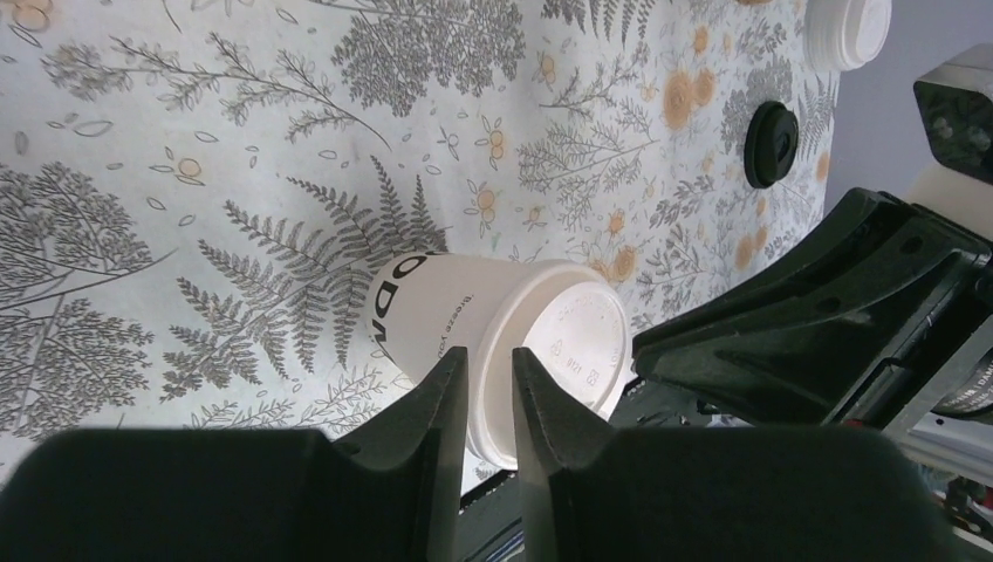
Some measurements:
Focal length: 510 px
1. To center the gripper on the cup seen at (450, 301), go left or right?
The lateral correction needed for the cup seen at (450, 301) is to the left.
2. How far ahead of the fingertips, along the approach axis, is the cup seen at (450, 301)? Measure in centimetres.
Depth-wise, along the approach, the cup seen at (450, 301) lies in front of the fingers by 4.6 cm.
